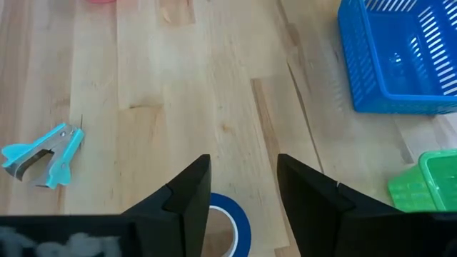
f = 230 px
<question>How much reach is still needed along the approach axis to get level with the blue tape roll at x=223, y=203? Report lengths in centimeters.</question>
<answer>4.6</answer>
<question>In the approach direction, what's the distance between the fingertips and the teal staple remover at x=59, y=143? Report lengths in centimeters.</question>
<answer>8.1</answer>
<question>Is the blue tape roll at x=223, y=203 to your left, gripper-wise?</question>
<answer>Yes.</answer>
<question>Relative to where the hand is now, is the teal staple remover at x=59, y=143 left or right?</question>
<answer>left</answer>
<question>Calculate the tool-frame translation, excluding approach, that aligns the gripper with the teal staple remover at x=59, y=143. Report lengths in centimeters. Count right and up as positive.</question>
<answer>(-15.2, -2.5)</answer>
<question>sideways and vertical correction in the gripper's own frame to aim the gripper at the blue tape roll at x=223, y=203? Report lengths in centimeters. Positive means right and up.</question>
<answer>(-1.4, -5.8)</answer>
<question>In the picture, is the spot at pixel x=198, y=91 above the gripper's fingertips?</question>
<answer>Yes.</answer>
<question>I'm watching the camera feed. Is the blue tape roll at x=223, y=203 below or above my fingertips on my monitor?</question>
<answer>Below.</answer>
